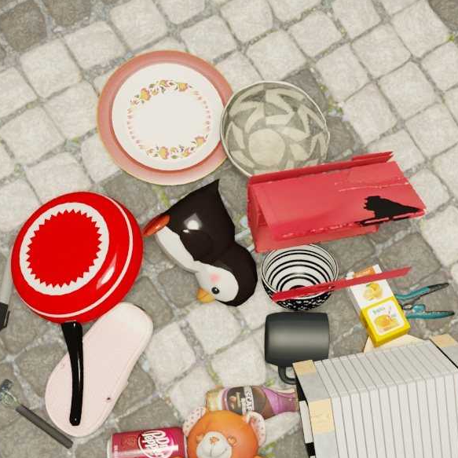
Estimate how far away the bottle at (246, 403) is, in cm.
111.6
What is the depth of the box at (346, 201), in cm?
101.7
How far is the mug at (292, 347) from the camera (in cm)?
113.0
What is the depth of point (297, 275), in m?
1.107
